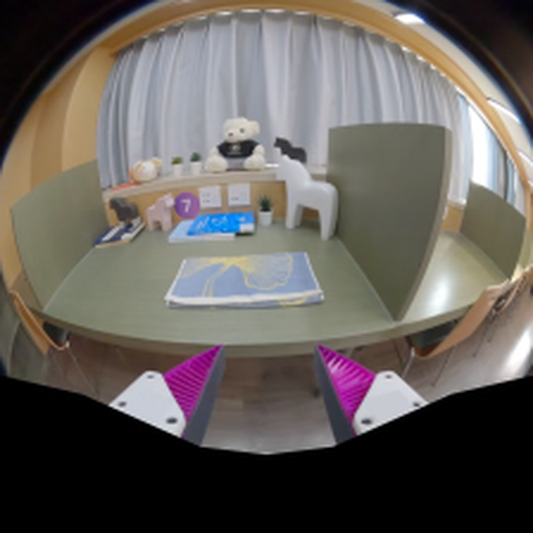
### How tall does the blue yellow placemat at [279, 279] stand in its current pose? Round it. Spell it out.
Two centimetres

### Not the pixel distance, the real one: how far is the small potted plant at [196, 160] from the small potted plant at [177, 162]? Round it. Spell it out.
Eleven centimetres

